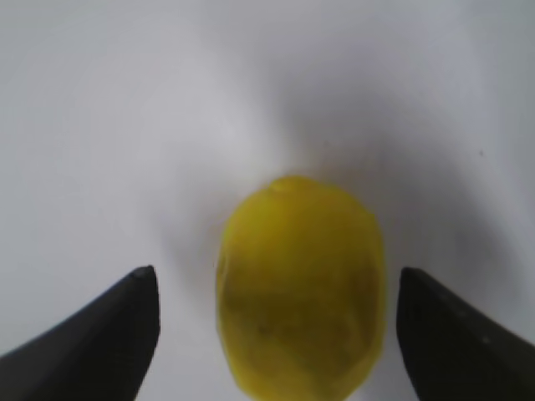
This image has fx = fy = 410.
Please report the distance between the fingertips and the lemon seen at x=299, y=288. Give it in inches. About 0.6 in straight-line.
